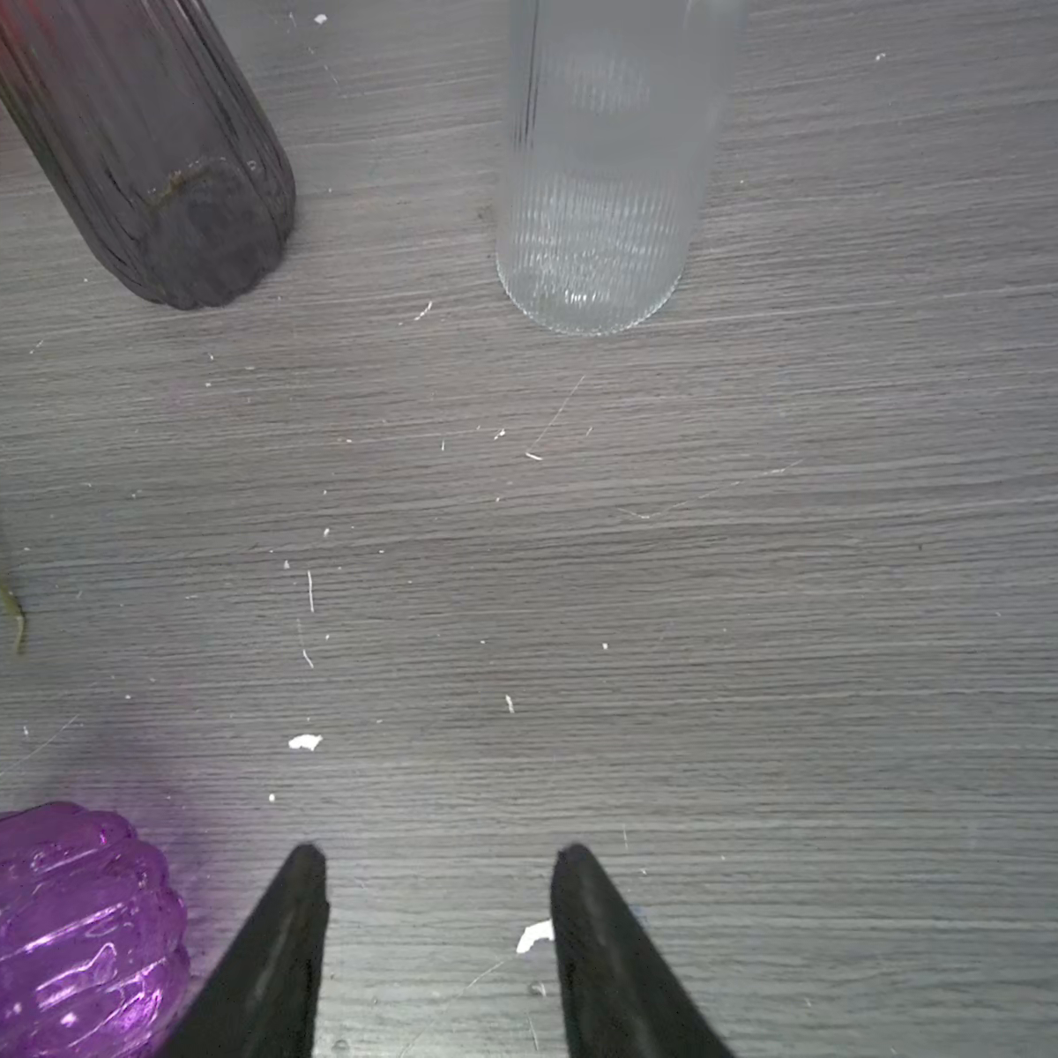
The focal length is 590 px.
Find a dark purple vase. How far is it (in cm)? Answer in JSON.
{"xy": [124, 93], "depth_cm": 21.2}
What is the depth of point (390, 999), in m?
0.203
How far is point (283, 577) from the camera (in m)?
0.252
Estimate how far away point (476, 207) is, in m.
0.297
